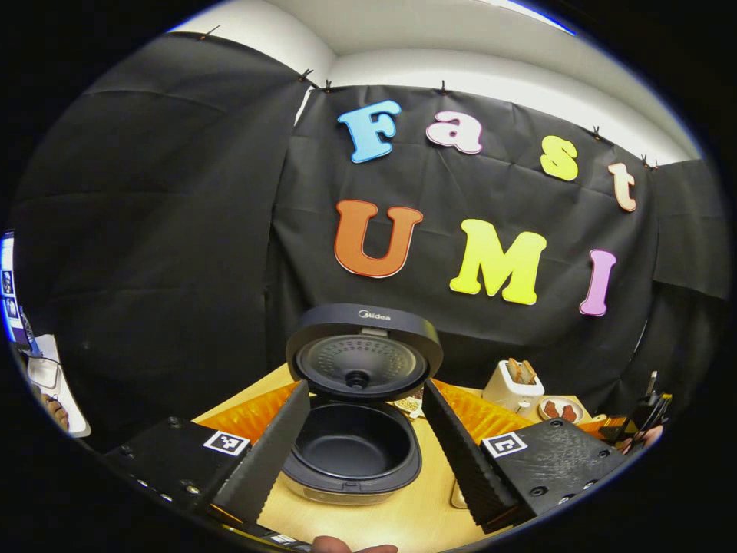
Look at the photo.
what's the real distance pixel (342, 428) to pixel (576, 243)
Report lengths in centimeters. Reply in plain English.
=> About 102.7 cm.
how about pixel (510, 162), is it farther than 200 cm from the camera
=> no
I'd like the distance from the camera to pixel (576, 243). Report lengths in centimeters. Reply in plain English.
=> 68.4 cm, roughly.
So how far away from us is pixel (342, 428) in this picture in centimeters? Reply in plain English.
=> Roughly 38.4 cm.
